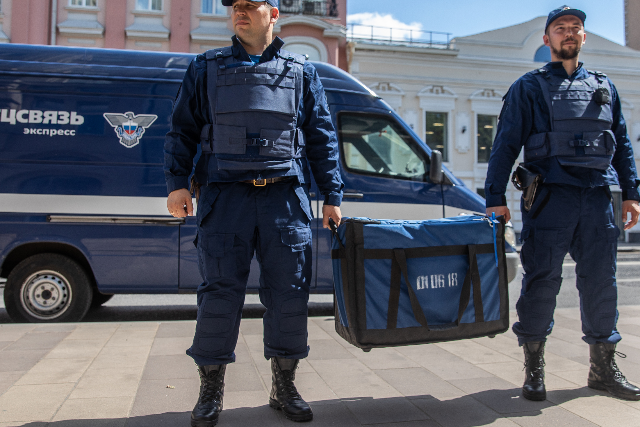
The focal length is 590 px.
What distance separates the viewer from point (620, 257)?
51.0 ft

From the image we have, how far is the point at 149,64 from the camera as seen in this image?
18.5 ft

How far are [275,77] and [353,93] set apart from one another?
339cm

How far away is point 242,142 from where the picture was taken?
8.87ft

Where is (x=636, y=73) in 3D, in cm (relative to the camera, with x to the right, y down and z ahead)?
(1353, -596, 2477)

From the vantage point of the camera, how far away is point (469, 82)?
917 inches

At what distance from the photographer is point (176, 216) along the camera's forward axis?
2812 millimetres

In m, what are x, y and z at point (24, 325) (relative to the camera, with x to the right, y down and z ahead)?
(-2.53, 0.96, 5.17)

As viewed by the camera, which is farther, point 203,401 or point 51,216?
point 51,216

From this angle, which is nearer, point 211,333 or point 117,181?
point 211,333

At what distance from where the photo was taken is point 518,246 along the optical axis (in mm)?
12215

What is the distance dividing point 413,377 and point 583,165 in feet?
5.04

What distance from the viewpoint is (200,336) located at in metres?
2.74

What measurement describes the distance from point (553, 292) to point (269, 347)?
1.53 metres

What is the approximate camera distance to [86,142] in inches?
215

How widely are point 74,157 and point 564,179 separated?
4254mm

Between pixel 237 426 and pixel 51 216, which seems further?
pixel 51 216

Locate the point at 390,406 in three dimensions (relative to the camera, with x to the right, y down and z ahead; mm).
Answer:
(353, 959, 2944)

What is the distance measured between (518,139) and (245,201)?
5.20 ft

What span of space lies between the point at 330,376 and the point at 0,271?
11.6 ft

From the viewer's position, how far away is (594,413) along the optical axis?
2808 mm

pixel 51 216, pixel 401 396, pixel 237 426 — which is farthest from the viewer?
pixel 51 216

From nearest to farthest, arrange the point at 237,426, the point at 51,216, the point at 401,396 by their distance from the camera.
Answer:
the point at 237,426
the point at 401,396
the point at 51,216
